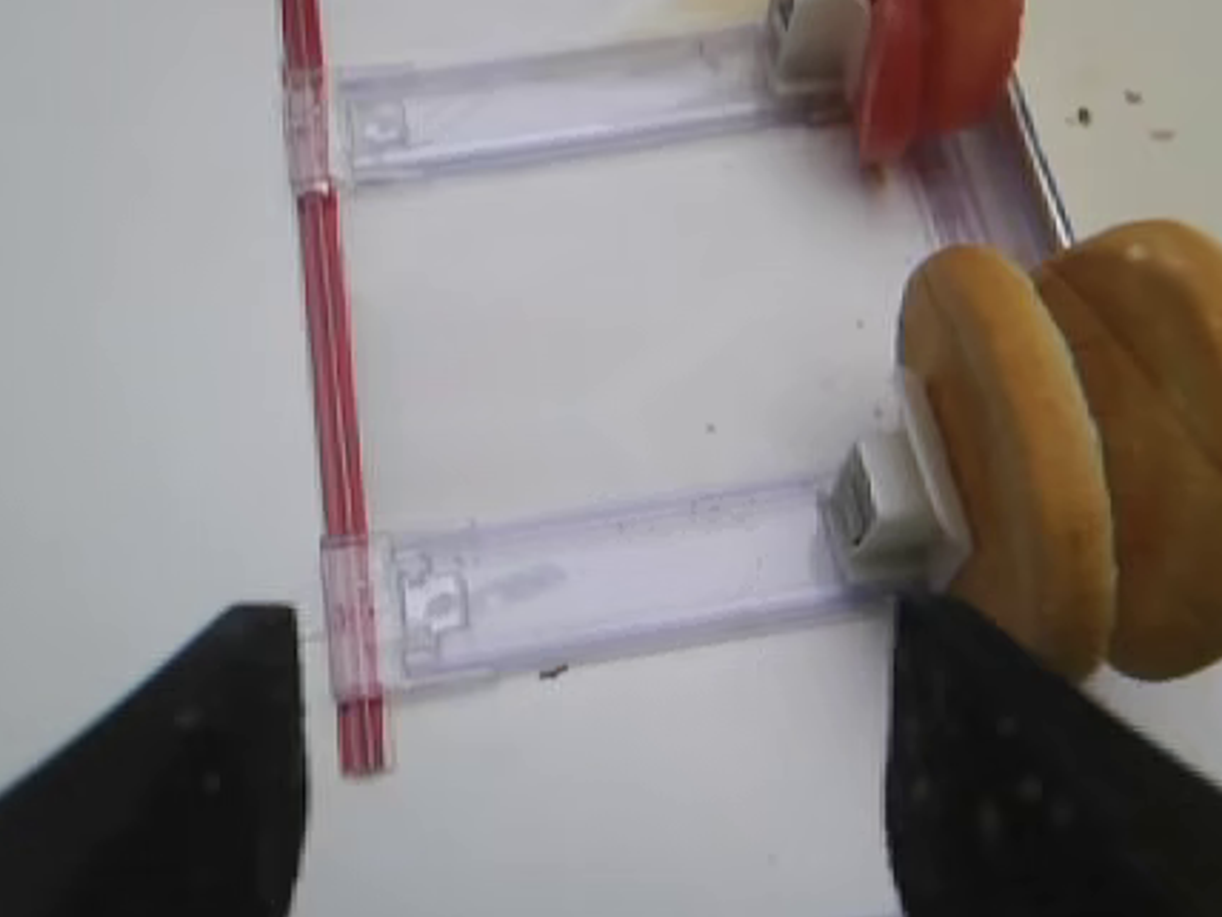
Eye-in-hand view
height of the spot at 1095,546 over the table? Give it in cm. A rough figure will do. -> roughly 9 centimeters
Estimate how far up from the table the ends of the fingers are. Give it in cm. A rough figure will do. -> roughly 20 centimeters
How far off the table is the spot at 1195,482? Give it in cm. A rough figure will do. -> roughly 8 centimeters
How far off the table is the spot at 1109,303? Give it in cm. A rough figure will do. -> roughly 8 centimeters
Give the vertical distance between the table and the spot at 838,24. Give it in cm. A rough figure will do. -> roughly 3 centimeters
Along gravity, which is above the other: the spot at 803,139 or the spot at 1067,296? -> the spot at 1067,296
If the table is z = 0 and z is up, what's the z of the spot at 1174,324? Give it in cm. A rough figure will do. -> roughly 9 centimeters
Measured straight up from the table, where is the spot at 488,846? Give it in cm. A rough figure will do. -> roughly 0 centimeters
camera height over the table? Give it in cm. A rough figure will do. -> roughly 32 centimeters
